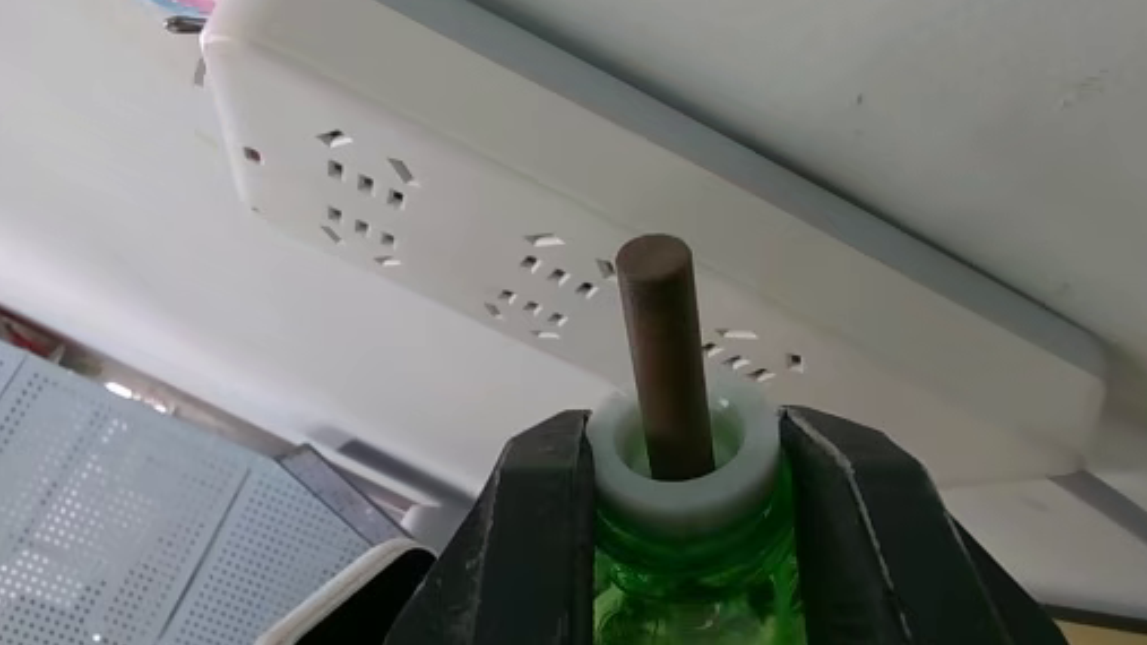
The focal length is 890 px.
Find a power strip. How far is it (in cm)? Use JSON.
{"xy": [408, 132], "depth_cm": 14.3}
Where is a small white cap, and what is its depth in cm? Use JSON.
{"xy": [697, 505], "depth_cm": 8.9}
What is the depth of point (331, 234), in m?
0.19
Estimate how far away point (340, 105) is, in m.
0.14
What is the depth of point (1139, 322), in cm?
16.2
